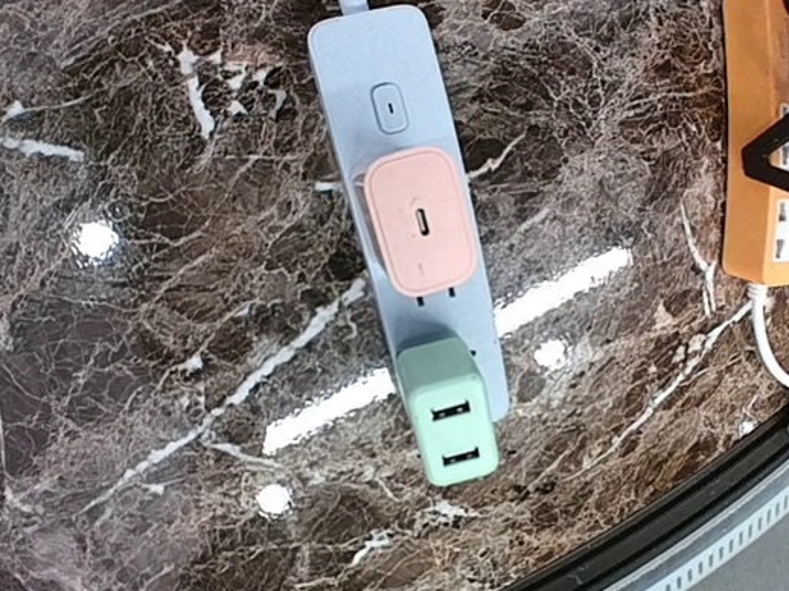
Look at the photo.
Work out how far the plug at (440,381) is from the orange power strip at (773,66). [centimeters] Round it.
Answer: ~23 cm
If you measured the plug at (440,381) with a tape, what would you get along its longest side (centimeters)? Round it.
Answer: ~5 cm
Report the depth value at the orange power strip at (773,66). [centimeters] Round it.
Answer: ~18 cm
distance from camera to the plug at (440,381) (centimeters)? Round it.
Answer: ~16 cm
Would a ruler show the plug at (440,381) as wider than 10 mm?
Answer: Yep
